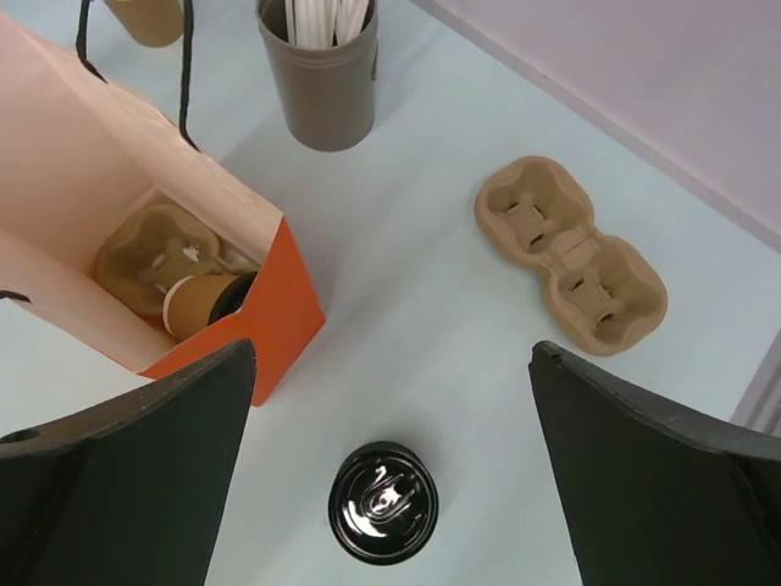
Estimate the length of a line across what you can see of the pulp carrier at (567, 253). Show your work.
Physical size ≈ 21.4 cm
Edges: (497, 171), (641, 339)
Size in the image = √((641 − 497)² + (339 − 171)²) = 221 px
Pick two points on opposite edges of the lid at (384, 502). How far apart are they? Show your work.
Physical size ≈ 8.8 cm
Edges: (328, 502), (437, 502)
Size in the image = 437 − 328 = 109 px
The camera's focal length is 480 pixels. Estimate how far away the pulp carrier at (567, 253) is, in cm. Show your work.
Distance = focal length × physical size / size in the image = 480 × 21.4 / 221 = 46.5 cm
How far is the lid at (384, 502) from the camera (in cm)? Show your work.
Distance = focal length × physical size / size in the image = 480 × 8.8 / 109 = 38.8 cm
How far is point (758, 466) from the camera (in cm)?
5.7
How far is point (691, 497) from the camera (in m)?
0.069
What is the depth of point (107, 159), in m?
0.404
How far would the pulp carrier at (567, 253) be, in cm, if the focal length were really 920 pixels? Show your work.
Distance = focal length × physical size / size in the image = 920 × 21.4 / 221 = 89.1 cm
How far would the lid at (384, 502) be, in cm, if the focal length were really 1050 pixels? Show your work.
Distance = focal length × physical size / size in the image = 1050 × 8.8 / 109 = 84.8 cm
